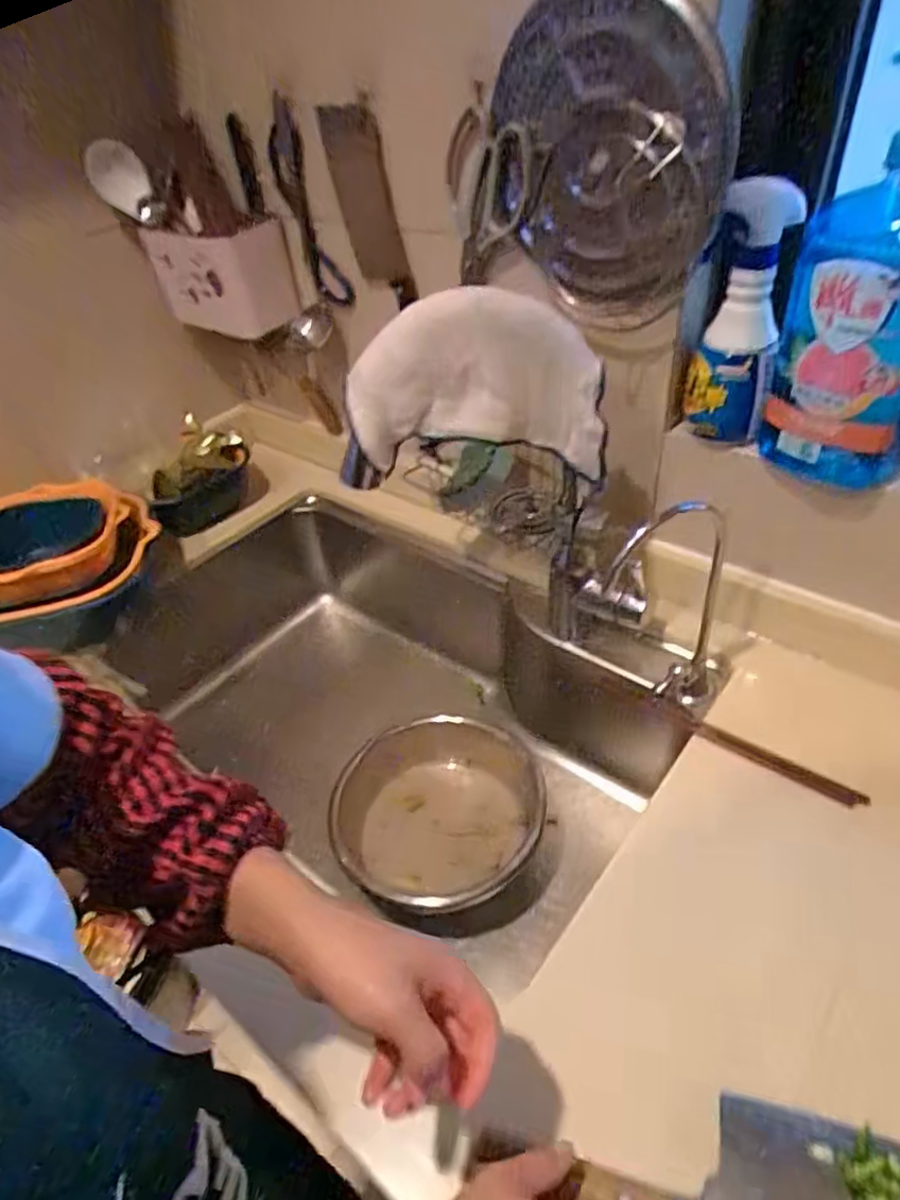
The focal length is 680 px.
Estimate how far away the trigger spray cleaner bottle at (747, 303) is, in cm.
56.5
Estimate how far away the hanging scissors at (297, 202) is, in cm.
80.2
